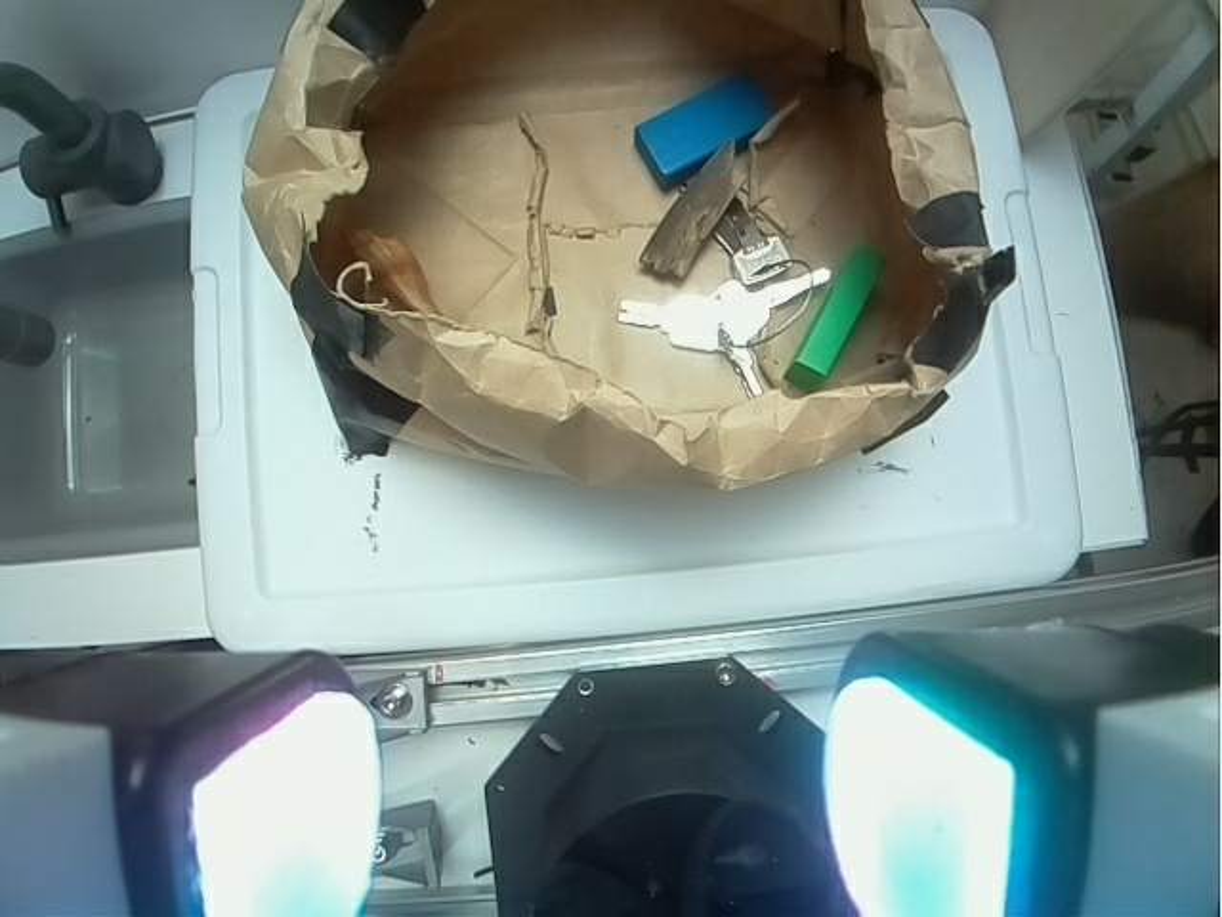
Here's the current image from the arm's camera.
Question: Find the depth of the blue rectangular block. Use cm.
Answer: ~28.7 centimetres

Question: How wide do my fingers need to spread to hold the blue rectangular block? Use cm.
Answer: ~2.7 centimetres

